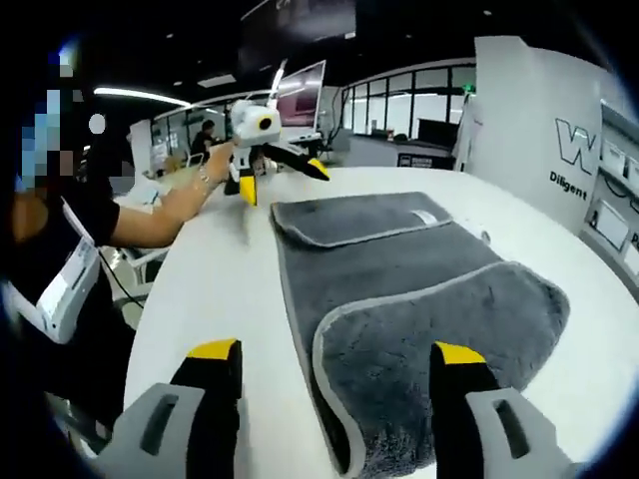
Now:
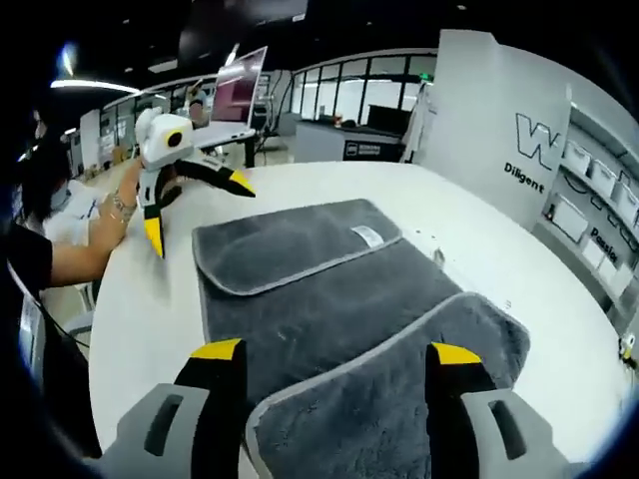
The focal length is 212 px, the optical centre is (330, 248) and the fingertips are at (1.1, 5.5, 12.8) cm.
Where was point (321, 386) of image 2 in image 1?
[387, 305]
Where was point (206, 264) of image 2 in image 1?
[286, 224]
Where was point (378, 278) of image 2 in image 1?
[433, 246]
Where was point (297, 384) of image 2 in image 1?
[366, 300]
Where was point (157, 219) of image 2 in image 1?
[252, 177]
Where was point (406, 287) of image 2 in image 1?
[457, 254]
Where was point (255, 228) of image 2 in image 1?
[326, 205]
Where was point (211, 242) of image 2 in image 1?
[289, 211]
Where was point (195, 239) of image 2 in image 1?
[274, 209]
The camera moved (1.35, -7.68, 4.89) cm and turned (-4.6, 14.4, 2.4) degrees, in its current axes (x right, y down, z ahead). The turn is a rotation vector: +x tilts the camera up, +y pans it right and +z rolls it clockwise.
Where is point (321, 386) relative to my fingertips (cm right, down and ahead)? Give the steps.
Same point in image 1: (387, 305)
Lens distortion: too large to triangulate
Estimated depth ≈ 15.6 cm
Right of the camera ≈ -0.8 cm
Down from the camera ≈ 12.0 cm
Offset = (right, down, depth) - fingertips = (-0.8, 12.0, 15.6) - (1.1, 5.5, 12.8) = (-1.9, 6.5, 2.8) cm
Between the fingers? no
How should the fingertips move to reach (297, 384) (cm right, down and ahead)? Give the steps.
Same point in image 1: (366, 300)
Lens distortion: too large to triangulate
Estimated depth ≈ 14.2 cm
Right of the camera ≈ -2.7 cm
Down from the camera ≈ 10.8 cm
Offset = (right, down, depth) - fingertips = (-2.7, 10.8, 14.2) - (1.1, 5.5, 12.8) = (-3.8, 5.3, 1.4) cm
Between the fingers? no
